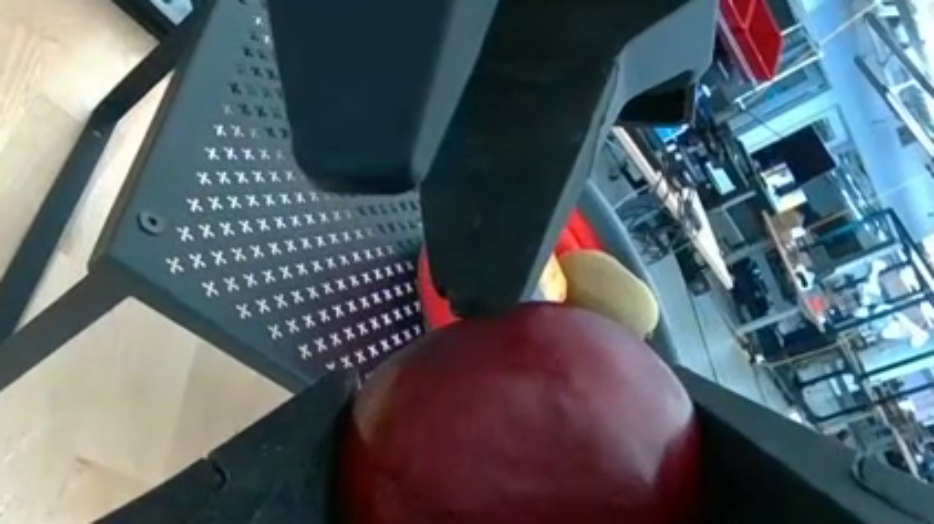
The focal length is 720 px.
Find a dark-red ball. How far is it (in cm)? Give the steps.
Pixel: (521, 449)
Edge pixels: (341, 485), (698, 485)
Span in the image = 698 − 341 = 357 px
Real span ≈ 4.1 cm
Distance = focal length × real span ÷ span in the image = 720 × 4.1 ÷ 357 = 8.3 cm
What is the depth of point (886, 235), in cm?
484.1
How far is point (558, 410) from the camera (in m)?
0.08
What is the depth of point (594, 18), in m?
0.13
